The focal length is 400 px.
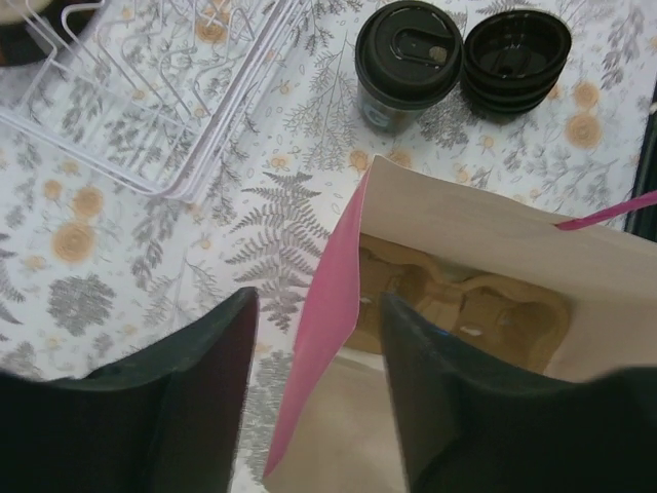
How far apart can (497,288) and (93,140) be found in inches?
15.99

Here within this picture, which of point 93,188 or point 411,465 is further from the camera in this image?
point 93,188

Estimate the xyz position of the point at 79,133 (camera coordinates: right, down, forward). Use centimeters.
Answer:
(-24.2, -11.8, 40.1)

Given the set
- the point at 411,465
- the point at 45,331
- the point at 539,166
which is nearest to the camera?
the point at 411,465

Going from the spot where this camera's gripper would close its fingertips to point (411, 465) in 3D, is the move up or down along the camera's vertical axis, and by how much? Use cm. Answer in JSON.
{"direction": "down", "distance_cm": 3.2}

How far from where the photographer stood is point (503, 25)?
38.0 cm

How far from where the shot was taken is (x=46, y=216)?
0.390 m

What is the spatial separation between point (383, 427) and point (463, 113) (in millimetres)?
321

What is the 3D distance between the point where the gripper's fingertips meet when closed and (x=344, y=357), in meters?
0.248

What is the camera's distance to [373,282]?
0.369m

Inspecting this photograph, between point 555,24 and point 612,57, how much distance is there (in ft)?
0.418

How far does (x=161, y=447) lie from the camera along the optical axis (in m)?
0.062

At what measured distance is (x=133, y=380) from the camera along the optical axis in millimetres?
66

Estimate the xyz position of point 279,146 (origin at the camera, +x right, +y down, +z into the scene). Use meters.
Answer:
(-0.041, -0.105, 0.407)

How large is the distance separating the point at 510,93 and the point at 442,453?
1.243 feet

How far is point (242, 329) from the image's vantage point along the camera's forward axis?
0.121 meters

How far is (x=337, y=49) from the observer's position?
42.2 cm

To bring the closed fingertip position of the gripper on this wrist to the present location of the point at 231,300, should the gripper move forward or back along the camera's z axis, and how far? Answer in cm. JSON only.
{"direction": "back", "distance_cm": 2.3}

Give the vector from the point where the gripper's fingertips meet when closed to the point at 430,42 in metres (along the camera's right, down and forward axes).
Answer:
(0.088, -0.181, 0.164)

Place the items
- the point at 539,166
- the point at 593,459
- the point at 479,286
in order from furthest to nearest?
the point at 539,166 > the point at 479,286 > the point at 593,459

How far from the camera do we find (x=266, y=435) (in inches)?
14.65

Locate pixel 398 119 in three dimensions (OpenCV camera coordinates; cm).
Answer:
(6.9, -11.6, 35.6)

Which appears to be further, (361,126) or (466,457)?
(361,126)

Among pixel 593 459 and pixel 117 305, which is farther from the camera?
pixel 117 305

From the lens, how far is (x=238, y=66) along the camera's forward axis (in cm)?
41.5

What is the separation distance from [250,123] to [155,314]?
0.210m

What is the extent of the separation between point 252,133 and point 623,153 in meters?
0.390
